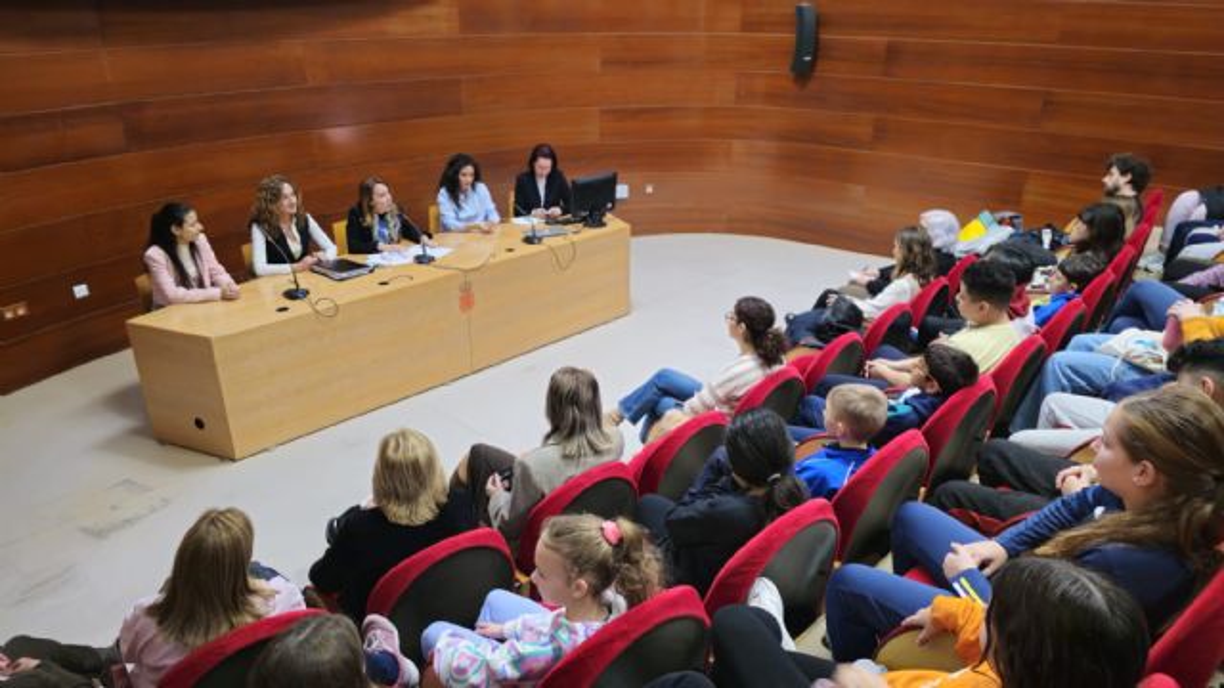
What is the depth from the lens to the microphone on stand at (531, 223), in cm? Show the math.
Edges: (514, 200), (539, 243)
Real size across the line of sight ≈ 33.1 cm
Apparent size = √((539 − 514)² + (243 − 200)²) = 50 px
Focal length ≈ 860 px
Distance from the camera = focal length × real size ÷ apparent size = 860 × 33.1 ÷ 50 = 569.3 cm
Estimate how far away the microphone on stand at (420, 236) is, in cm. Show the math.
Edges: (398, 211), (436, 259)
Real size across the line of sight ≈ 36.9 cm
Apparent size = √((436 − 398)² + (259 − 211)²) = 61 px
Distance from the camera = focal length × real size ÷ apparent size = 860 × 36.9 ÷ 61 = 520.2 cm
